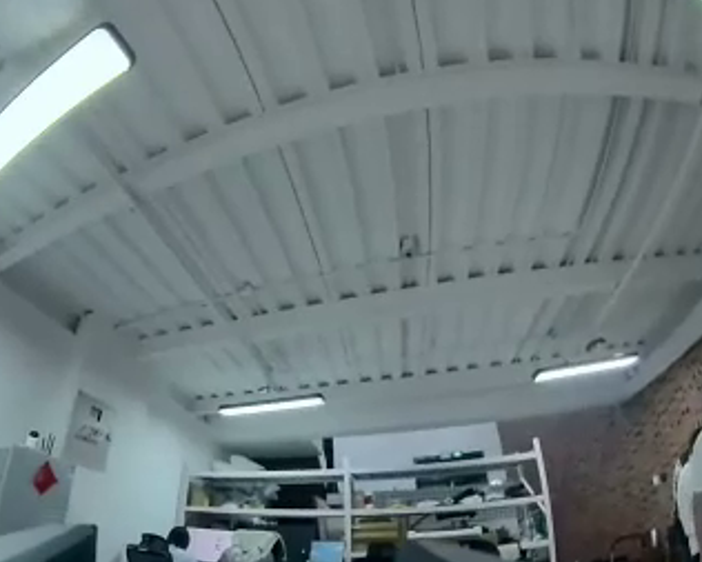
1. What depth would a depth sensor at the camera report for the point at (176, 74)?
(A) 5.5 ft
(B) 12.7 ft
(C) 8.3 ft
A
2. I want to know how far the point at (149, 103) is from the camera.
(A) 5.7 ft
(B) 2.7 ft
A
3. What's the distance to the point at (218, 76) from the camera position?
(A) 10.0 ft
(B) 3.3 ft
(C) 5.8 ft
C
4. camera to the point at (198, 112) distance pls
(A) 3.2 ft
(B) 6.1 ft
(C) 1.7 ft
B
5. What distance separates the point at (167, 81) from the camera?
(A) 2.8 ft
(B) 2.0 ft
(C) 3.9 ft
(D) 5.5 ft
D
